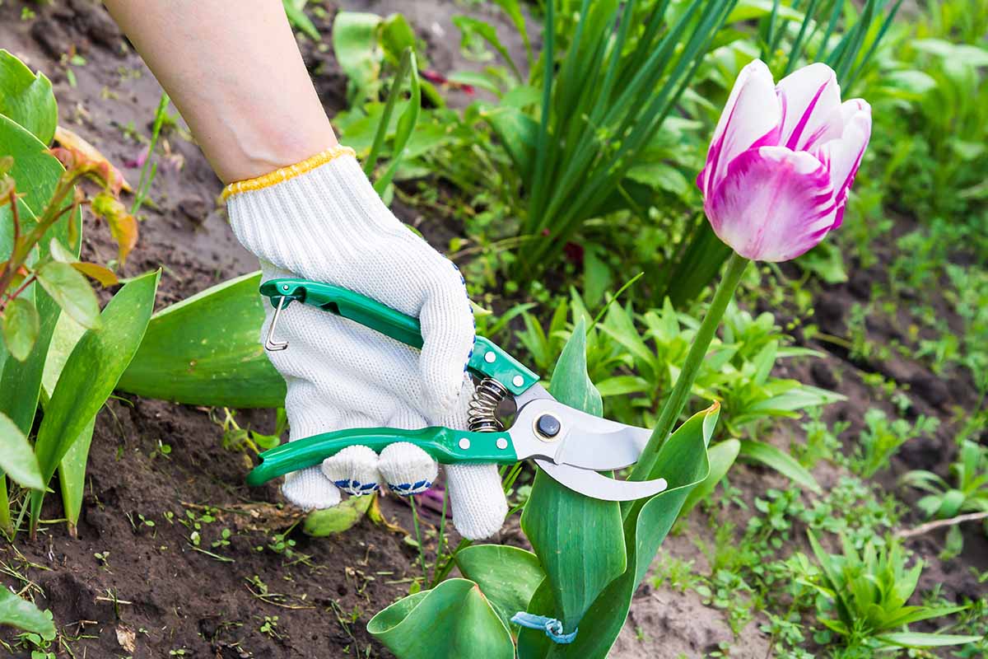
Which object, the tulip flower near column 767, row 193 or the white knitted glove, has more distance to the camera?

white knitted glove

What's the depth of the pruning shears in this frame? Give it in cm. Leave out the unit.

72

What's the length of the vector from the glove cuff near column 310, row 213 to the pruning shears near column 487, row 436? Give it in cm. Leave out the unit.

15

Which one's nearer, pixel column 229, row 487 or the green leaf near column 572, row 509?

green leaf near column 572, row 509

